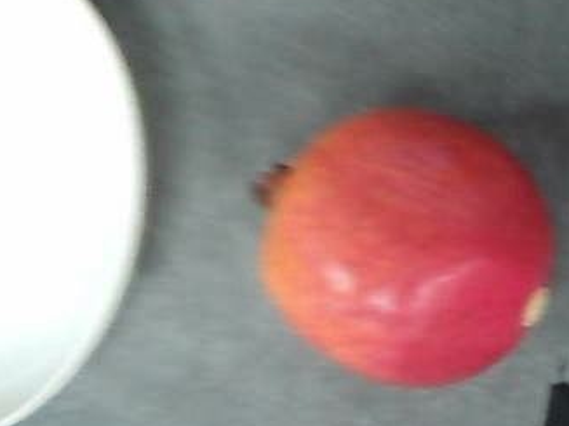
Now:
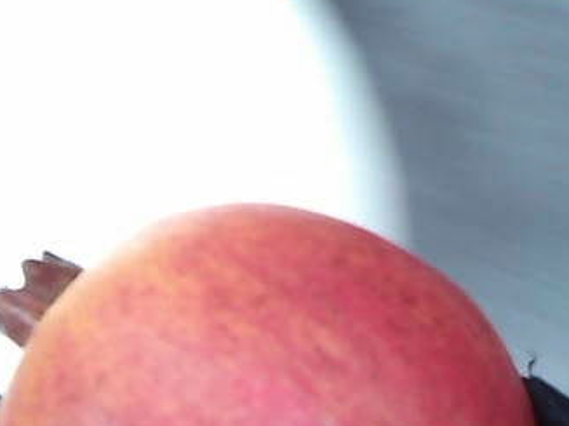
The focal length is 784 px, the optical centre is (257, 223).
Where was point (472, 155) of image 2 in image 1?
[210, 51]
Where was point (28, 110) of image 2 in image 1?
out of view
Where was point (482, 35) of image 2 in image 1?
out of view
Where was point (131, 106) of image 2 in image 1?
out of view
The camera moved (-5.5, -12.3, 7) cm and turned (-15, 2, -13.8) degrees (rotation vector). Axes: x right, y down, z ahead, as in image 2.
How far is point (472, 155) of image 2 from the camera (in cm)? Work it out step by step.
Match in image 1: (210, 51)
Lens distortion: small
Without the rotation = (210, 51) rotated by (15, -2, 13.8) degrees = (250, -192)
Disparity in y = -192 - 155 = -347 px
Pixels from centre = -192 - 223 = -415 px
Depth = (focal length * move down - pixels from centre * move ahead) / disparity = (784 * (-12.3) - (-415) * 7) / (-347) = (-9643.2 - (-2905)) / (-347) = -6738.2 / (-347) = 19.4 cm
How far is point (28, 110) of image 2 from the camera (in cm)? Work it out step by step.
Match in image 1: out of view, so can't triangulate
Estimated depth ~ 22.8 cm
